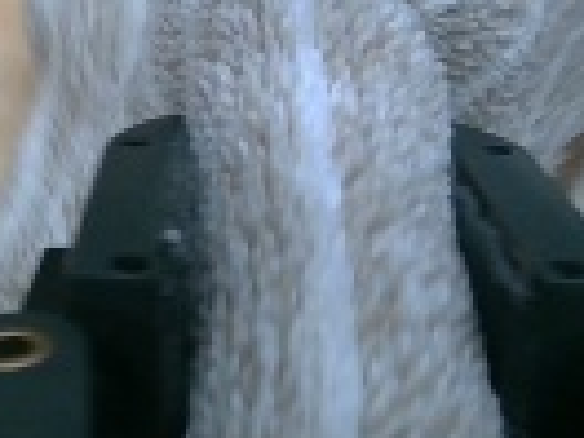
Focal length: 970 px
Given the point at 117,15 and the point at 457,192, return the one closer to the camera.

point at 457,192

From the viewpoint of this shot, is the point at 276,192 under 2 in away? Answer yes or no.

No.

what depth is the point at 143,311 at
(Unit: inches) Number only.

3.0

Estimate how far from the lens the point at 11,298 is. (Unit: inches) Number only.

4.6

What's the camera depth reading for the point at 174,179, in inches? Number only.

3.7

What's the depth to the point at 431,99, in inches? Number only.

4.0

